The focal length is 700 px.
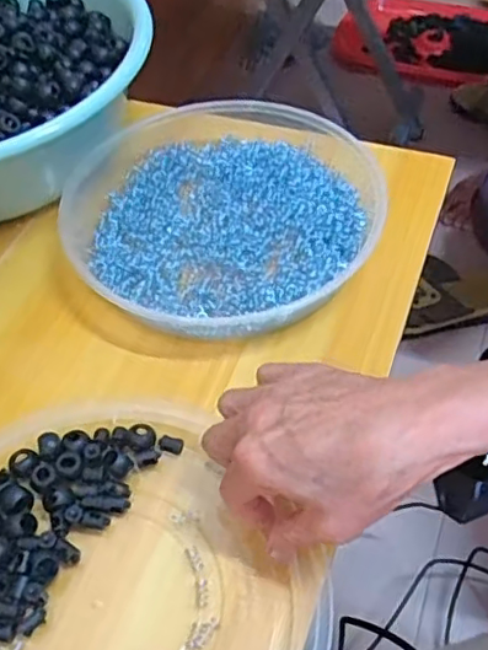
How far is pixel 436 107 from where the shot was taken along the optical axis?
1.353 metres

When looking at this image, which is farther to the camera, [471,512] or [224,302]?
[224,302]

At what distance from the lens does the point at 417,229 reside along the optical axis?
606 millimetres

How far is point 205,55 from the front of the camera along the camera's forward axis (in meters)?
1.560

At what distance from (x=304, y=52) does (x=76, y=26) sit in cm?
64.2

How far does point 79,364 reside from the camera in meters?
0.470

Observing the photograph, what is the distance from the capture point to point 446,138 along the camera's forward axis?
135.0 cm

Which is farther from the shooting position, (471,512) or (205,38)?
(205,38)

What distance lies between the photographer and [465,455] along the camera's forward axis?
0.949 ft

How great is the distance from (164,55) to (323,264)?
1.214m

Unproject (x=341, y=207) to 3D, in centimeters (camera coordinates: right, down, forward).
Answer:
(7.1, -8.6, 51.5)

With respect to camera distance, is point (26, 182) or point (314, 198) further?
point (26, 182)

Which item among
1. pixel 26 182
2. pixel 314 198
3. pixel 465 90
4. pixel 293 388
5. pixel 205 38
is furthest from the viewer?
pixel 205 38

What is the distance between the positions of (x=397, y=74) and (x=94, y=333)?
3.784 feet

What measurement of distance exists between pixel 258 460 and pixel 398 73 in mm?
1293

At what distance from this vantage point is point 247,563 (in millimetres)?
370

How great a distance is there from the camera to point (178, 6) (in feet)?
4.795

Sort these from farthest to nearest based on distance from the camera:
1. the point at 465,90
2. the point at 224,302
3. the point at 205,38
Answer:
1. the point at 205,38
2. the point at 465,90
3. the point at 224,302

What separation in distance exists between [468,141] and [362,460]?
1.208 m

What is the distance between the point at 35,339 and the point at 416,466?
29.6 centimetres

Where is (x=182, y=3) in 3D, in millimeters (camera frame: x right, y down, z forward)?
(-125, -653, 1451)

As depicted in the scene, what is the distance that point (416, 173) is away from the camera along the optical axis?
1.920 feet

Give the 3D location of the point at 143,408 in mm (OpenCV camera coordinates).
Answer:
(-61, 51, 423)
